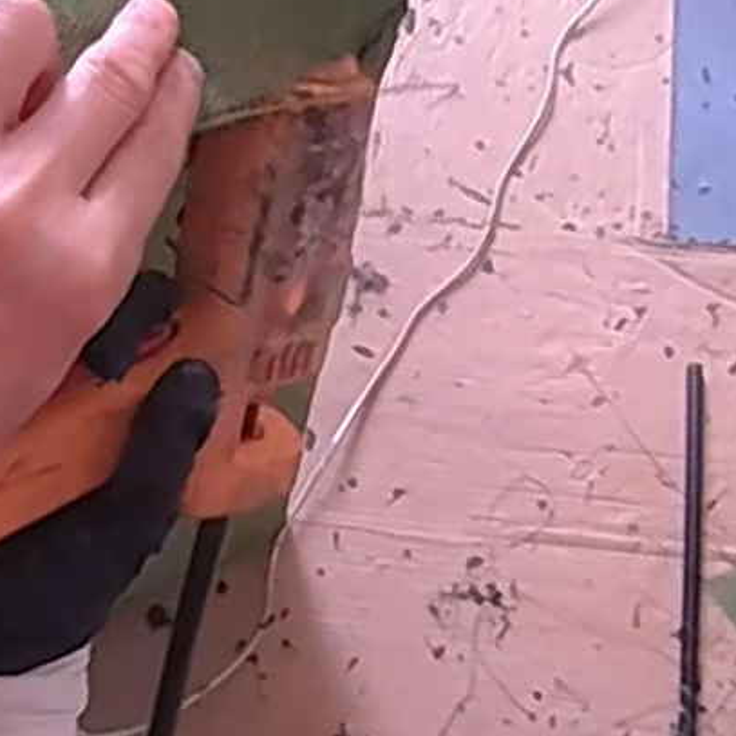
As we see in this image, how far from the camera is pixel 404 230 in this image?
95.4 cm

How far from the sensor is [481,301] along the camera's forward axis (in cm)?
94.0

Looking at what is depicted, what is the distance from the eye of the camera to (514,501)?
87.8 cm

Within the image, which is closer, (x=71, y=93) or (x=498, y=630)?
(x=71, y=93)

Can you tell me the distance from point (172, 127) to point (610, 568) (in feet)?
2.08

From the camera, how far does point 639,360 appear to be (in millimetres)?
931

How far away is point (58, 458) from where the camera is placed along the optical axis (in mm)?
359

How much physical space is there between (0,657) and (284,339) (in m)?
0.13

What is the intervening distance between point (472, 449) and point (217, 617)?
21.9 centimetres

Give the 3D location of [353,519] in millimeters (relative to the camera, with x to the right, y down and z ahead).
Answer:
(-11, 105, 858)

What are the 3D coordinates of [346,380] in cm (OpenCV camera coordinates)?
(-1.7, 0.9, 89.6)

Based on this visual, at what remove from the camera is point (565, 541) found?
2.851 ft

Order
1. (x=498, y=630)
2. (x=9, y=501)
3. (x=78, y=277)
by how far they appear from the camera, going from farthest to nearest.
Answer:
1. (x=498, y=630)
2. (x=9, y=501)
3. (x=78, y=277)

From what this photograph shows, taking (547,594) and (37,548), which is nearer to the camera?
(37,548)

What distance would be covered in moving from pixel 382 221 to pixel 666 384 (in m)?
0.24

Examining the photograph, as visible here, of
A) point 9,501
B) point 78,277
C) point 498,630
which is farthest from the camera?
point 498,630

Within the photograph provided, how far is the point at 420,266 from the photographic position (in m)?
0.94

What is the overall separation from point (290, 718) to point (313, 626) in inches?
2.48

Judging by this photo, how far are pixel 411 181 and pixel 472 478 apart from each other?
9.58 inches

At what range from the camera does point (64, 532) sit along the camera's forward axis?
0.37 m

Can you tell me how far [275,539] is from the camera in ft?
2.72

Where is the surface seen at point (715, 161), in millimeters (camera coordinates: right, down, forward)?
(271, -162, 1024)

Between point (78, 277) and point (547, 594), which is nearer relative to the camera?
point (78, 277)
